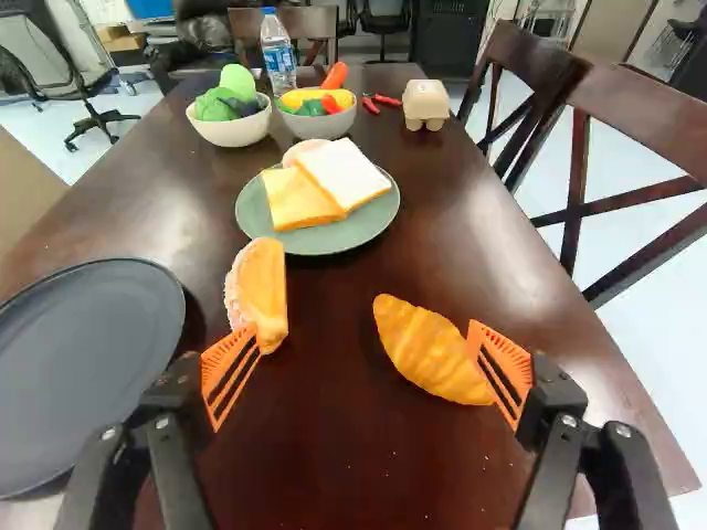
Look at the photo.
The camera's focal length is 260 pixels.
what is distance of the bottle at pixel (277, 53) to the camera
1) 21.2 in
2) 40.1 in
1) 21.2 in
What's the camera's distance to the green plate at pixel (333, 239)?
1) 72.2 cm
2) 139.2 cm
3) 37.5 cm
3) 37.5 cm
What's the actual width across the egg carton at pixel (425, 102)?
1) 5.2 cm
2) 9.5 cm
2) 9.5 cm
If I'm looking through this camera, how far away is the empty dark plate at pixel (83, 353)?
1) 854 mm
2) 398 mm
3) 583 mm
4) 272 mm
4) 272 mm
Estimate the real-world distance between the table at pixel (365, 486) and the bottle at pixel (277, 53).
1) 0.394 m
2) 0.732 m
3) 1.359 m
2) 0.732 m
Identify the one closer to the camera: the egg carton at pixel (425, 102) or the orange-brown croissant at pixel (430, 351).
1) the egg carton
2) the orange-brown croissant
2) the orange-brown croissant
